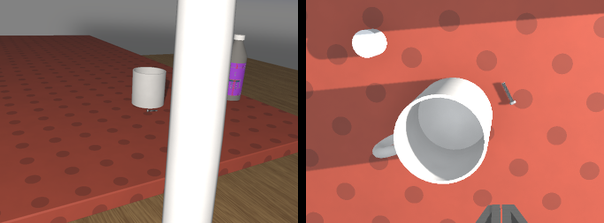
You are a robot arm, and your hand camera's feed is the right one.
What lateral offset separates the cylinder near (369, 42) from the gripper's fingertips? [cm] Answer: Left 13.5 cm.
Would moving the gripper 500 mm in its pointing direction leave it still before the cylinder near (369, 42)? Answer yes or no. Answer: No.
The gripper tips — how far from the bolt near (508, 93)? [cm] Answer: 27.2 cm.
